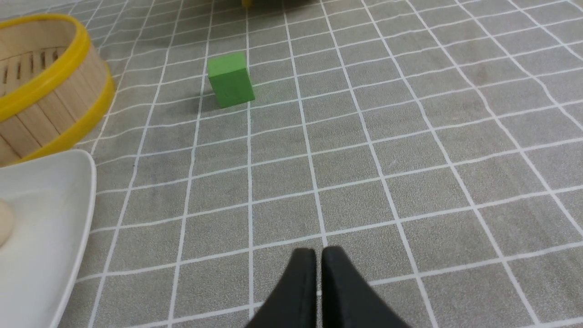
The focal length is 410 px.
Question: Measure the width of the green cube from the image. Report lengths in m. Roughly is fine.
Answer: 0.03

Question: How far does the green cube lie from the point of view of this shot? Report lengths in m. Roughly is fine.
Answer: 0.36

